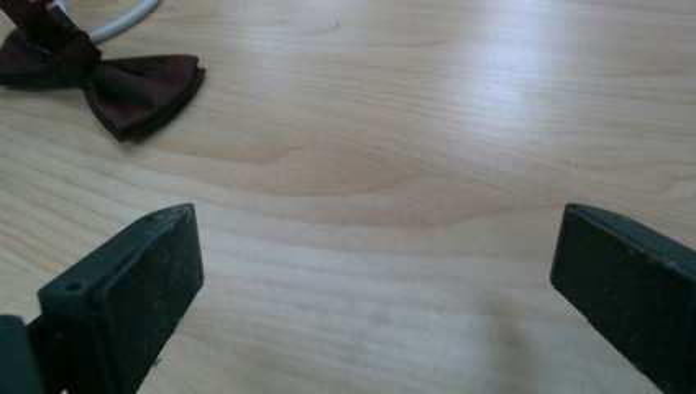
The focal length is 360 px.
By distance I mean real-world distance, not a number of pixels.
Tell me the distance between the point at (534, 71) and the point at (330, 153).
Roughly 11.1 cm in a straight line.
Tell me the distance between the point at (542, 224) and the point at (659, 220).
Roughly 4.1 cm in a straight line.
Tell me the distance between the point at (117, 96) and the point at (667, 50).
Roughly 27.4 cm in a straight line.
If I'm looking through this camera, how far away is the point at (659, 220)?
Its depth is about 12.7 cm.
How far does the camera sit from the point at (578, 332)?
The point at (578, 332) sits about 10.9 cm away.
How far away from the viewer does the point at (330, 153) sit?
The camera is 15.7 cm from the point at (330, 153).
